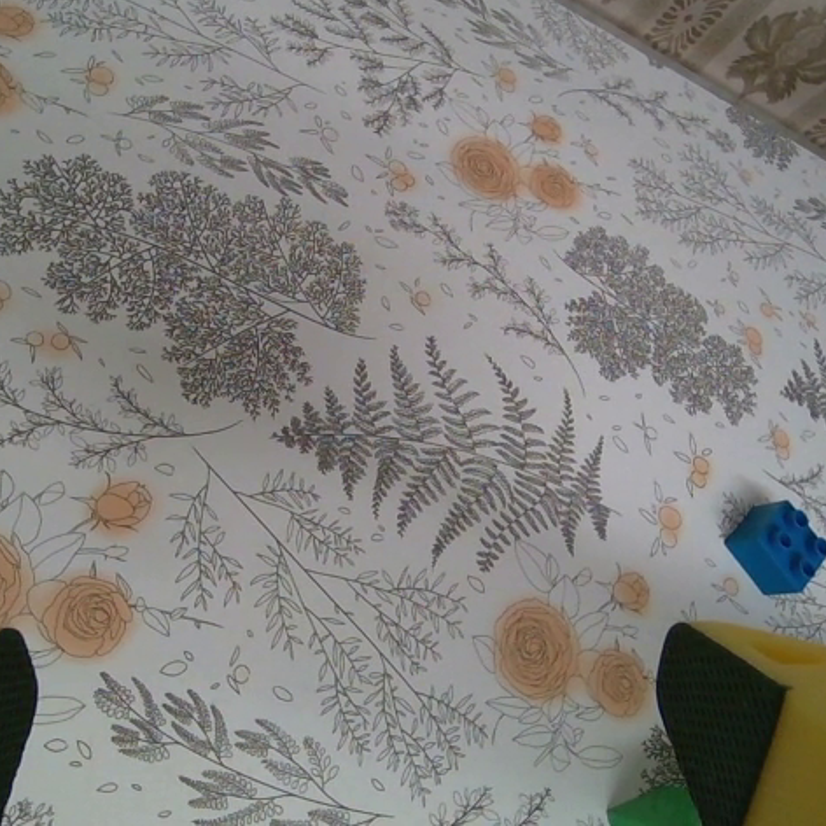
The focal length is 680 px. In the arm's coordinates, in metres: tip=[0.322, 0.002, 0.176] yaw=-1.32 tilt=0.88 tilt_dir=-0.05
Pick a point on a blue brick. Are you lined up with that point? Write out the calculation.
Blue brick: at (777, 548)
Spot straight below the gripper: (191, 669)
Error right in the picture ≈ 0.261 m
Error up in the picture ≈ 0.048 m
Picture right, in the arm's axes = (cos(yaw), sin(yaw)) = (cos(-1.32), sin(-1.32)) = (0.248, -0.969)
Picture up, in the arm's axes = (-sin(yaw), cos(yaw)) = (0.969, 0.248)
Move = error right * picture right + error up * picture up = 0.261 * (0.248, -0.969) + 0.048 * (0.969, 0.248) = (0.111, -0.241) m
Goal = tip + move = (0.322, 0.002) + (0.111, -0.241) = (0.433, -0.239) m
Distance to move = sqrt(0.111^2 + (-0.241)^2) = 0.265 m
Lined up (within 0.02 m)? 0.265 >= 0.02, so no
